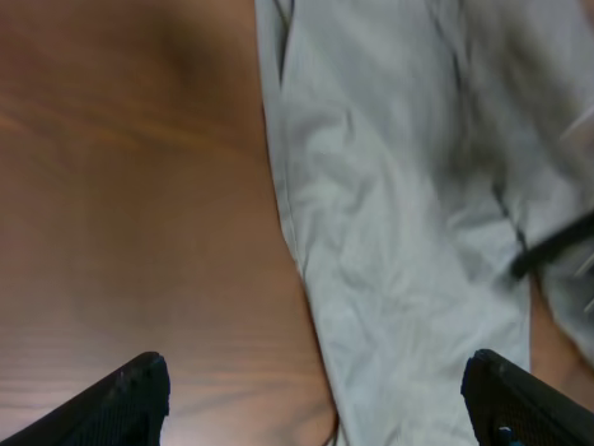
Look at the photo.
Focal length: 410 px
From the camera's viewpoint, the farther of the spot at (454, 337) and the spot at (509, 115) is the spot at (509, 115).
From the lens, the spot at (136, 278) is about 299 mm away.
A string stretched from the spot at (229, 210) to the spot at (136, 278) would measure 84 mm.
